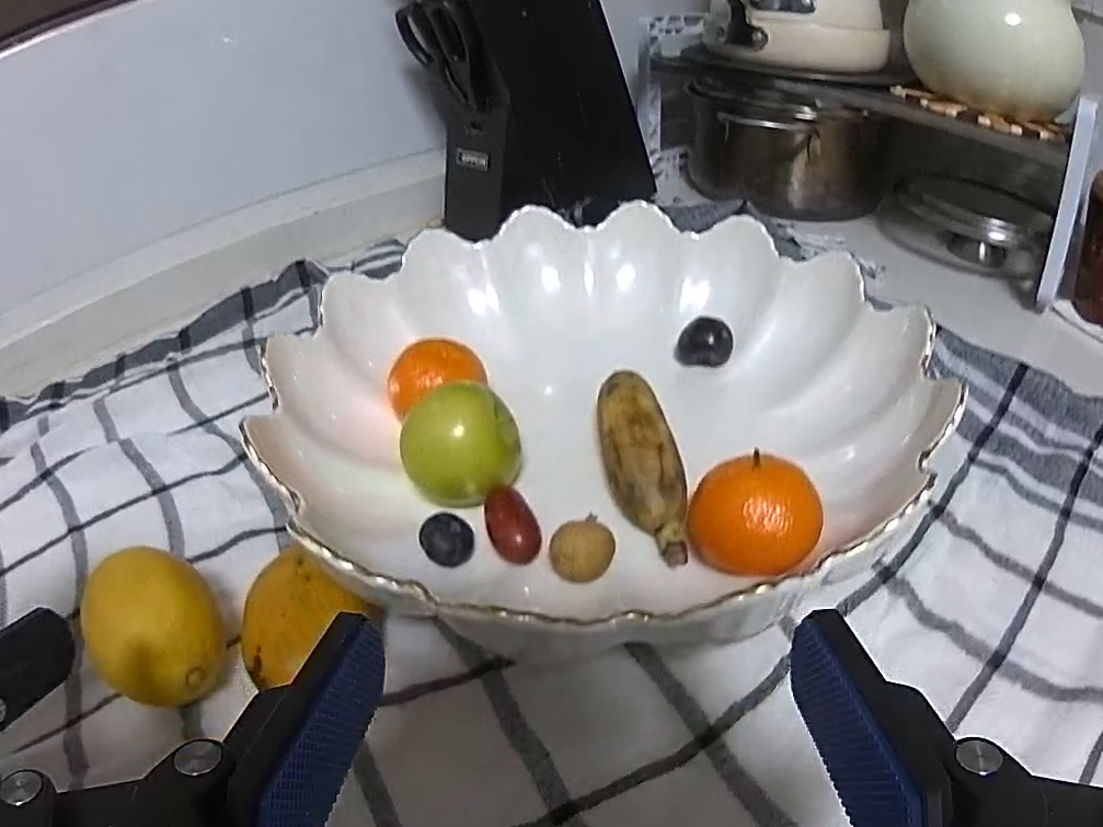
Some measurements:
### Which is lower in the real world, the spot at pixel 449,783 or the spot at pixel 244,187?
the spot at pixel 449,783

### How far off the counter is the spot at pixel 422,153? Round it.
6cm

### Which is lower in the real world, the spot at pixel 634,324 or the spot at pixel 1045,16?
the spot at pixel 634,324

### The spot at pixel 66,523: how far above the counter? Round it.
0cm

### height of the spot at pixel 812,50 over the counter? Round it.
15cm

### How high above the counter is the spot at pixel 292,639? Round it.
3cm

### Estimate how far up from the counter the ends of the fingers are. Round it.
9cm

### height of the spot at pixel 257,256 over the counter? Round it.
2cm

